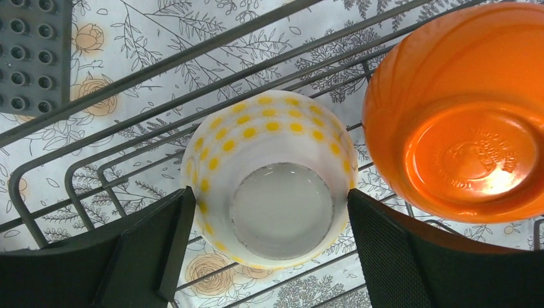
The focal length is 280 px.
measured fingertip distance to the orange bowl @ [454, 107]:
9.3 cm
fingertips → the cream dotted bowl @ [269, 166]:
2.9 cm
